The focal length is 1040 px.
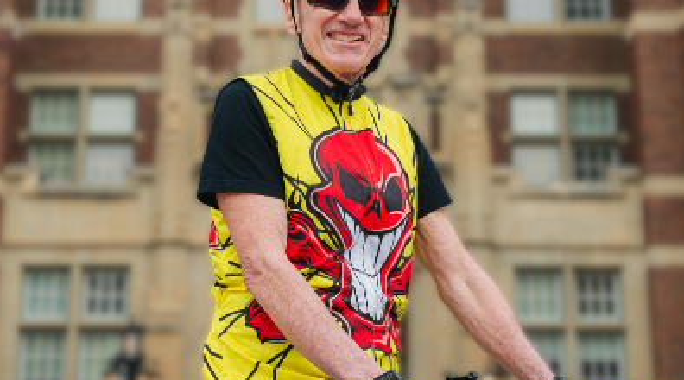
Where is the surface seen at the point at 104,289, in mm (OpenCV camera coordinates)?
(-4261, 1784, 18676)

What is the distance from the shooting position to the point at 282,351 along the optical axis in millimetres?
2221

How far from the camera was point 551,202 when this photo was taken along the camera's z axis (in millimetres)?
18943

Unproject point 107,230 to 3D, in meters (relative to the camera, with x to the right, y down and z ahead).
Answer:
(-4.17, 0.73, 18.58)

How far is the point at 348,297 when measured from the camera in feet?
7.40

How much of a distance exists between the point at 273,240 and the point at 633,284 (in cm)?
1753

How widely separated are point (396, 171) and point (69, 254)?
1696 cm

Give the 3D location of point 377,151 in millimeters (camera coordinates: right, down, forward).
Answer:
(82, -89, 2411)

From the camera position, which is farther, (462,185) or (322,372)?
(462,185)

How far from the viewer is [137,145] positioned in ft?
65.4

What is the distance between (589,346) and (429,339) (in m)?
3.21

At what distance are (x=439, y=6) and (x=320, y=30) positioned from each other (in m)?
18.1

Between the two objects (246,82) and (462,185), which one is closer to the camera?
(246,82)

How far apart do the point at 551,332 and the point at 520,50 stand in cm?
558

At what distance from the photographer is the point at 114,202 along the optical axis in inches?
736

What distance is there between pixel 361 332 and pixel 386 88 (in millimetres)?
16726

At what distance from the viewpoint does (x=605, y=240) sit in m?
18.9

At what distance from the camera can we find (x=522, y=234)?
61.6ft

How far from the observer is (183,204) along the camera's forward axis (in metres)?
18.3

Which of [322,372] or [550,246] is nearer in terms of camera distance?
[322,372]

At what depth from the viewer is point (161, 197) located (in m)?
18.2
